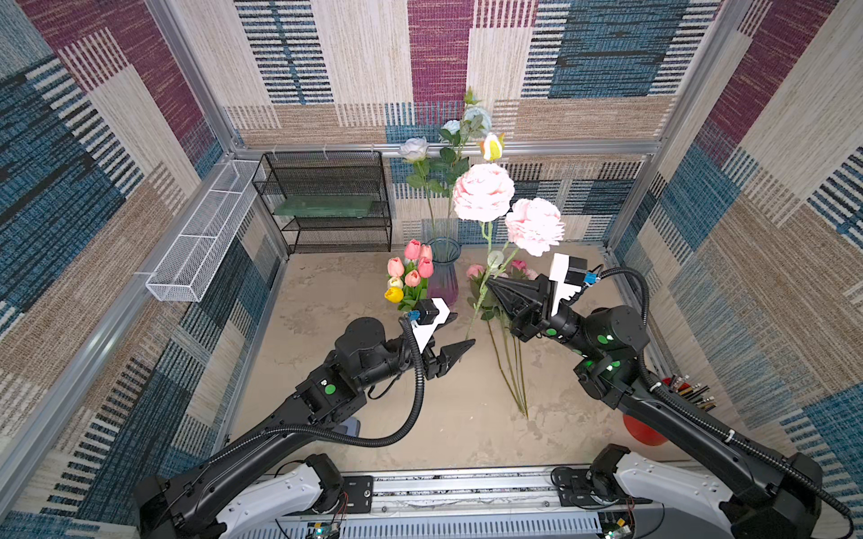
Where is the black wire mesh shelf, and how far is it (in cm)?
(319, 200), 107.7 cm
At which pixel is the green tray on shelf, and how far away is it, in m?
(307, 205), 0.994 m
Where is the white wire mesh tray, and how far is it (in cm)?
(193, 262), 73.1 cm
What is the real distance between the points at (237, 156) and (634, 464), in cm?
118.3
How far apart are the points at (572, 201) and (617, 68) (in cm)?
40.7
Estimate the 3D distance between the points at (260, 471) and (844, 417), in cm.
91.0
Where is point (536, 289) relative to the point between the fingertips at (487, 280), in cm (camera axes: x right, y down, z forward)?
7.2, 1.3, -1.4
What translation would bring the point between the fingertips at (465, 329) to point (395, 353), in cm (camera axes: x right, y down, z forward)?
-11.8, 2.9, -7.2
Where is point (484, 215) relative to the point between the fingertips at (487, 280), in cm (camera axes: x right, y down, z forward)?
-2.3, -8.2, -11.9
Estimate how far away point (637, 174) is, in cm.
105.8
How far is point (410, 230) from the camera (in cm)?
122.1
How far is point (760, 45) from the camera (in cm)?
68.6
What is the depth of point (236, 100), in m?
0.85
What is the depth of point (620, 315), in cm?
47.1
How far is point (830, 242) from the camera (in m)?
0.57
